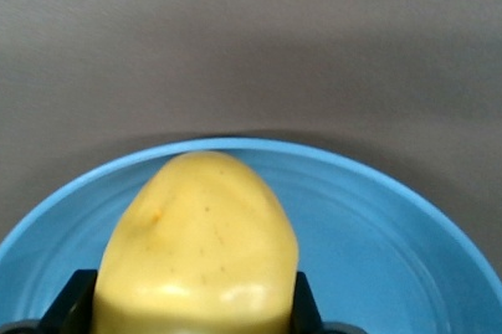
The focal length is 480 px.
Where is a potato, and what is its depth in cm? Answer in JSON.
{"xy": [198, 276], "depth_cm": 12.7}
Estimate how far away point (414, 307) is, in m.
0.17
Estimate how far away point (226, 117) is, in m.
0.17
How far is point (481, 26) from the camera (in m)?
0.16
